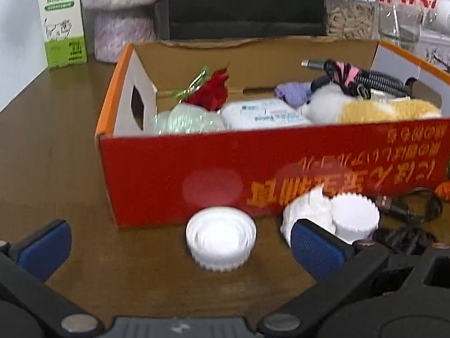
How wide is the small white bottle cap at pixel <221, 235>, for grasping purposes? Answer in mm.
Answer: Around 40 millimeters across.
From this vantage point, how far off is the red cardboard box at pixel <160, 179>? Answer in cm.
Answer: Close to 20.3 centimeters.
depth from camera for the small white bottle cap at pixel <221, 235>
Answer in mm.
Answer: Depth: 195 millimeters.
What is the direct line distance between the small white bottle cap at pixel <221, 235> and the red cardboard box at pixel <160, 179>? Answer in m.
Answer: Looks like 0.049 meters.
